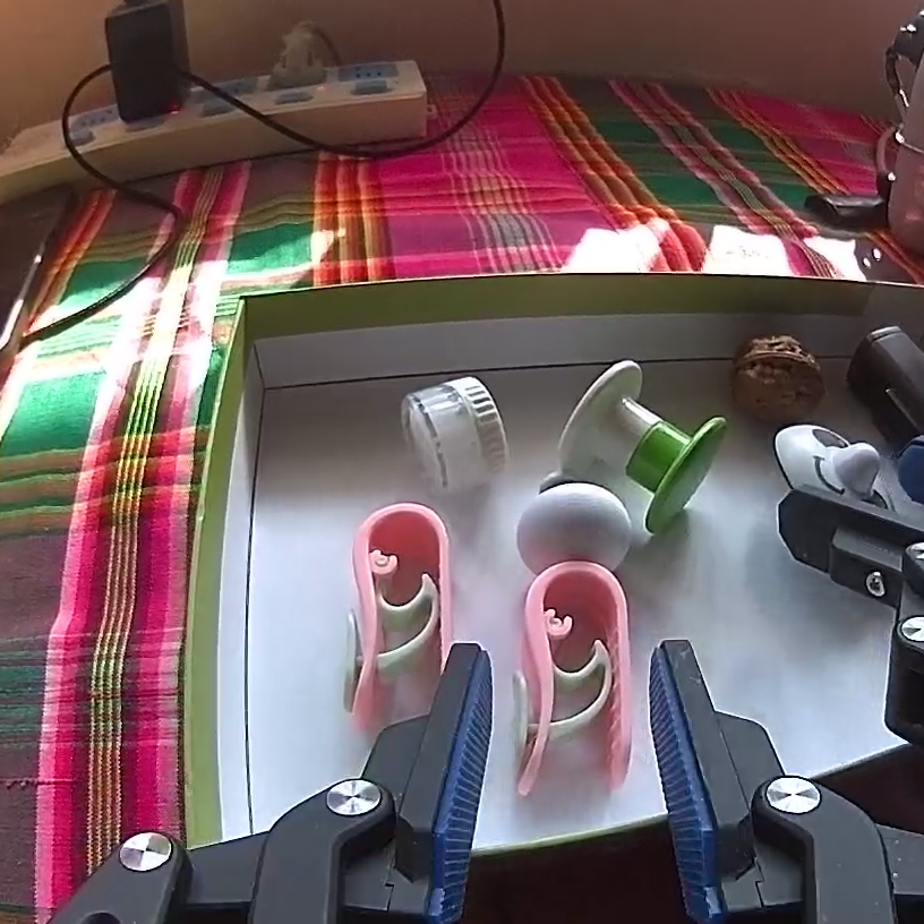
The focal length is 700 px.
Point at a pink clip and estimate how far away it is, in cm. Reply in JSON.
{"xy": [400, 546], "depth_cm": 15.2}
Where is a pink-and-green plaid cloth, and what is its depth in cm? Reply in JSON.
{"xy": [30, 719], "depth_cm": 12.4}
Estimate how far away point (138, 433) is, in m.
0.182
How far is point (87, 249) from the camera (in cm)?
24.7
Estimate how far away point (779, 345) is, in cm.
20.1
